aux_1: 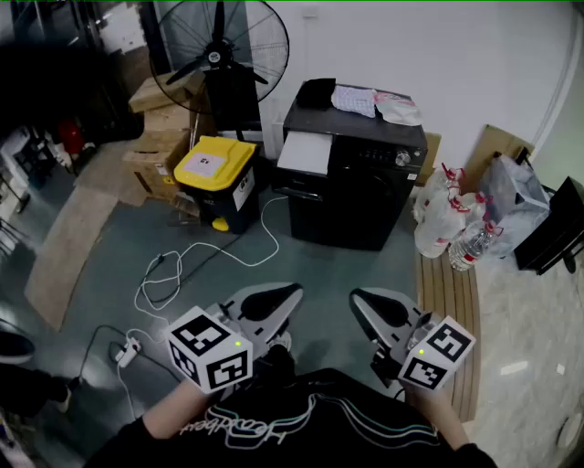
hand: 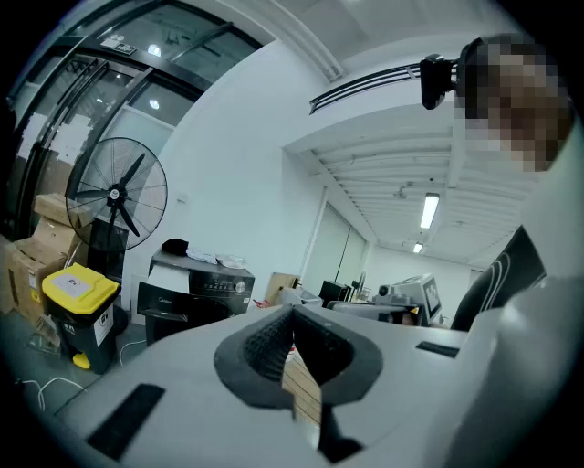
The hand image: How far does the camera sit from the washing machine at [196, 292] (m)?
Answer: 0.60 m
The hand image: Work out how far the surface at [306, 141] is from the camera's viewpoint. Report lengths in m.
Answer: 1.58 m
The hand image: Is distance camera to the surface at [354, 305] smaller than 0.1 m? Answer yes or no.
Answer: no
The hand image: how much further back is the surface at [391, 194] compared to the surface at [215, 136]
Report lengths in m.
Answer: 1.11 m
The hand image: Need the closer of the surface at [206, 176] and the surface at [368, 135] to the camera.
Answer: the surface at [206, 176]
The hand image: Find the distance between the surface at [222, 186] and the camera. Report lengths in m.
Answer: 1.35 m
